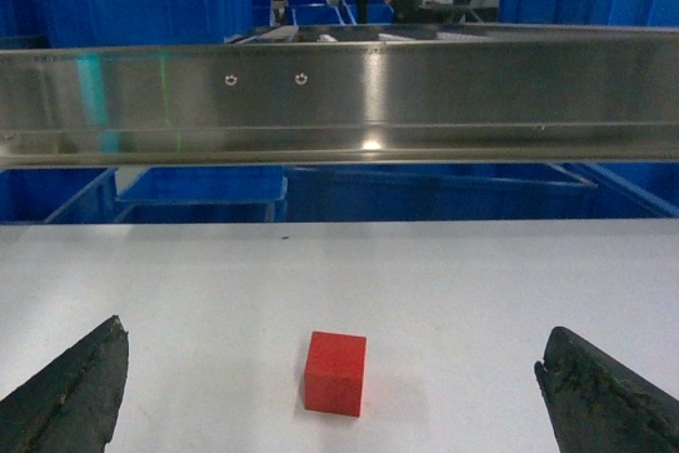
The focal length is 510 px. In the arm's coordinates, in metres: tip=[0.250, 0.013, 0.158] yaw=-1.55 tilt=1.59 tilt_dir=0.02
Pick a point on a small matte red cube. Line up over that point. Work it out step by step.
Small matte red cube: pixel (334, 373)
Where the gripper would land: below the image
Error right in the image ≈ 0.014 m
Error up in the image ≈ 0.144 m
Image right, in the arm's axes = (cos(yaw), sin(yaw)) = (cos(-1.55), sin(-1.55)) = (0.021, -1.000)
Image up, in the arm's axes = (-sin(yaw), cos(yaw)) = (1.000, 0.021)
Move = error right × image right + error up × image up = 0.014 × (0.021, -1.000) + 0.144 × (1.000, 0.021) = (0.144, -0.011) m
New position = tip + move = (0.250, 0.013) + (0.144, -0.011) = (0.394, 0.002) m
Distance to move = √(0.144² + (-0.011)²) = 0.144 m
Lined up before moving (within 0.02 m)? 0.144 ≥ 0.02, so no
